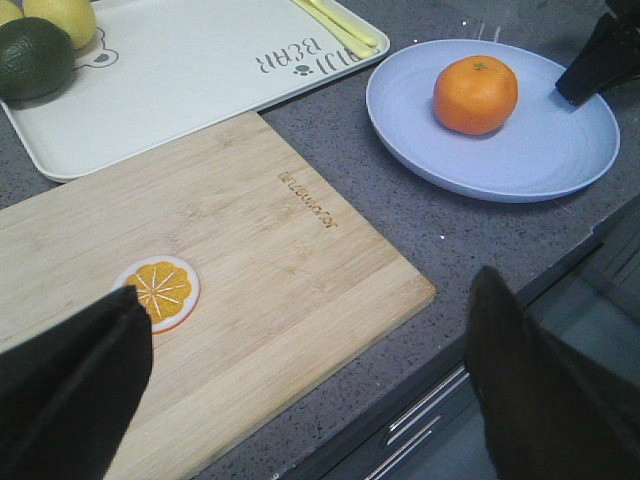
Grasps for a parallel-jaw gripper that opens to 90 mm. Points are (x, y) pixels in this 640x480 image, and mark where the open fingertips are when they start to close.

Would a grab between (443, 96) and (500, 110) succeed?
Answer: No

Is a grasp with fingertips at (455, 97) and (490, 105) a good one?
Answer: No

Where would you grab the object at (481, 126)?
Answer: [[424, 88], [522, 114]]

